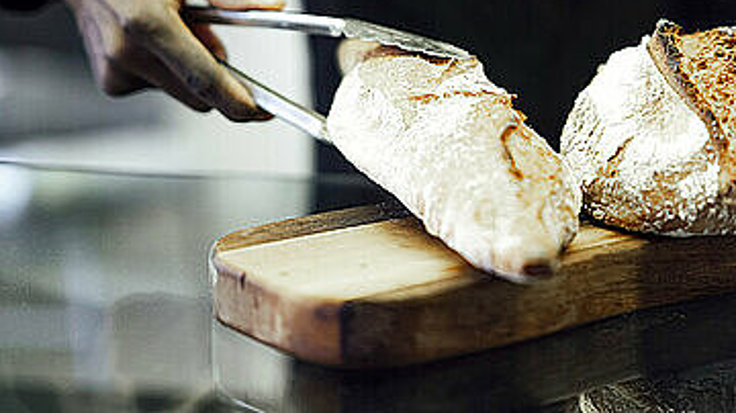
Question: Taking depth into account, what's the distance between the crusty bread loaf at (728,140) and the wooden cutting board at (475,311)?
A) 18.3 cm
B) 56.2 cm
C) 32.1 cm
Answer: A)

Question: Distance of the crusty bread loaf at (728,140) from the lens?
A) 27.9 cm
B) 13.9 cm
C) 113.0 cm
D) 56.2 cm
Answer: C)

